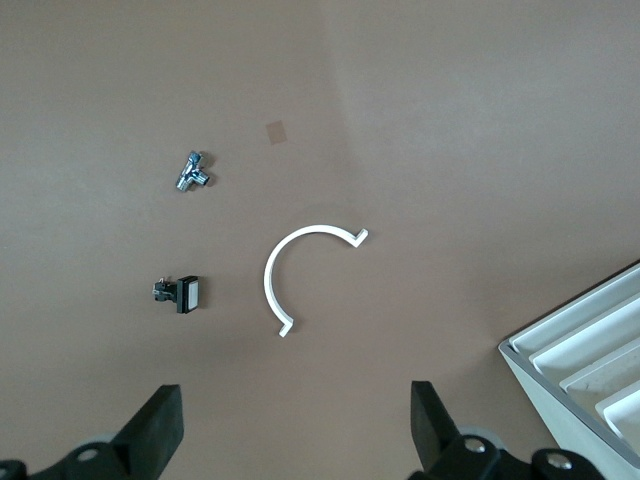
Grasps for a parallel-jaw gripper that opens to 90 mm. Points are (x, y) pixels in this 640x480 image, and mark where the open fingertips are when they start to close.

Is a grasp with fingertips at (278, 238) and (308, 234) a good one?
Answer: No

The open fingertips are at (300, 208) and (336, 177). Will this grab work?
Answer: No

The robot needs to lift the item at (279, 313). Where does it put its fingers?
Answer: [[271, 241], [287, 254]]

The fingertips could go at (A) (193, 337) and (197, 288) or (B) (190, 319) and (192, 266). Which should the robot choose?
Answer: B

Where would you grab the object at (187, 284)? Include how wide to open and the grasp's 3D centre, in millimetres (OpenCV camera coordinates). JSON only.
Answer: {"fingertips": [[190, 318], [191, 267]], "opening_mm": 78, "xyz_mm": [-199, 73, 582]}

